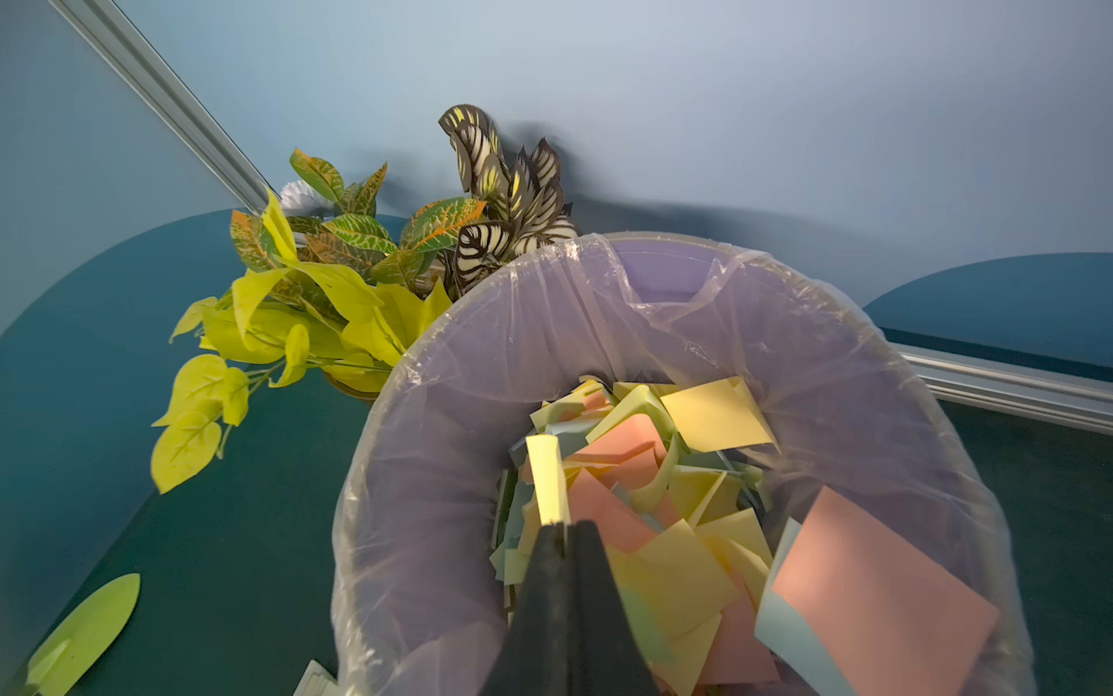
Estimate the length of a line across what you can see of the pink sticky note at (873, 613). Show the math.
Physical size ≈ 4.9 cm
Edges: (836, 664), (919, 551)
Size in pixels = sqrt((919 - 836)^2 + (664 - 551)^2) = 140 px
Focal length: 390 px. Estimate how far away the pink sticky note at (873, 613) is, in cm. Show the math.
Distance = focal length * physical size / size in pixels = 390 * 4.9 / 140 = 13.7 cm
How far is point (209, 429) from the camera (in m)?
0.23
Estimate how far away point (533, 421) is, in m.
0.31
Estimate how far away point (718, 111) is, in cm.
28.4
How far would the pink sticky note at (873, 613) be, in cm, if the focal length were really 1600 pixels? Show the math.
Distance = focal length * physical size / size in pixels = 1600 * 4.9 / 140 = 56.0 cm
